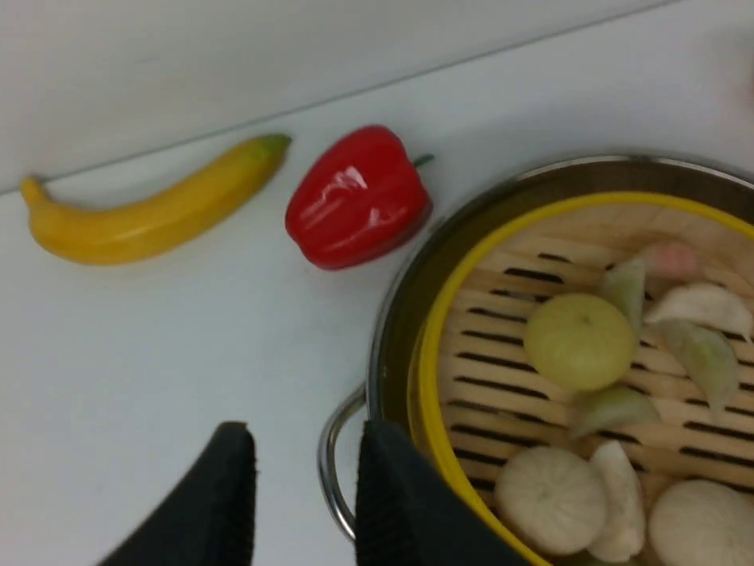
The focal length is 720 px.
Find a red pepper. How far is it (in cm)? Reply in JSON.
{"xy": [359, 209], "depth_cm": 42.0}
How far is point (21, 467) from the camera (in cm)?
44.6
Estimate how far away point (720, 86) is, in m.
0.507
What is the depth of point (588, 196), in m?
0.395
